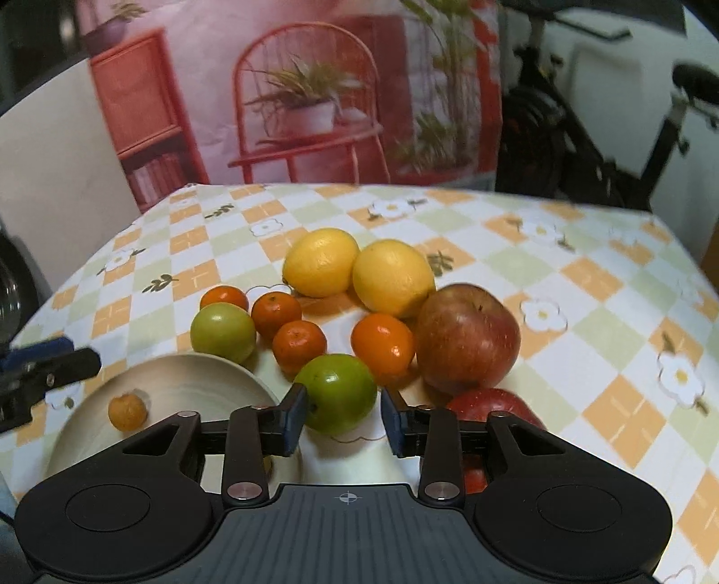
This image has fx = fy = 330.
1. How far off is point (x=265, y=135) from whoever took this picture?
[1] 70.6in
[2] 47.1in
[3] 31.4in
[3] 31.4in
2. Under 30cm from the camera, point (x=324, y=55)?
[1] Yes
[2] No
[2] No
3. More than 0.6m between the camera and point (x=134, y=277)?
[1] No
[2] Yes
[1] No
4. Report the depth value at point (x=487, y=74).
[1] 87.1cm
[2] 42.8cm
[1] 87.1cm
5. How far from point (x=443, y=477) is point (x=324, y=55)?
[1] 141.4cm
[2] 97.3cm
[2] 97.3cm
